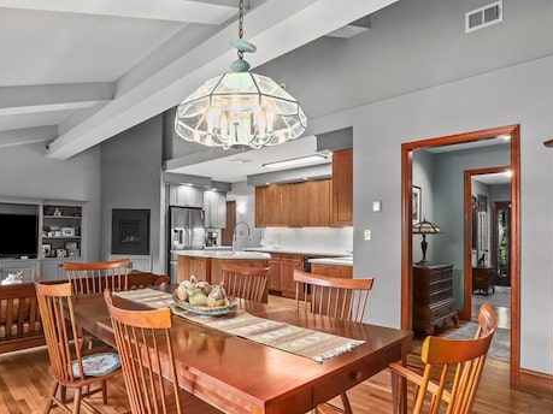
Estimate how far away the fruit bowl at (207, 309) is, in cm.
215.8
